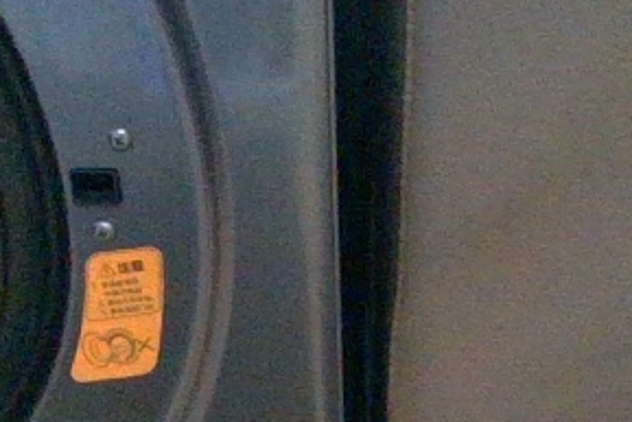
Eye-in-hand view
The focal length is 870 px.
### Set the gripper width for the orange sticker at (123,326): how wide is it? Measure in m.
roughly 0.03 m

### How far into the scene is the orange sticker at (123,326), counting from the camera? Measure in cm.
roughly 36 cm

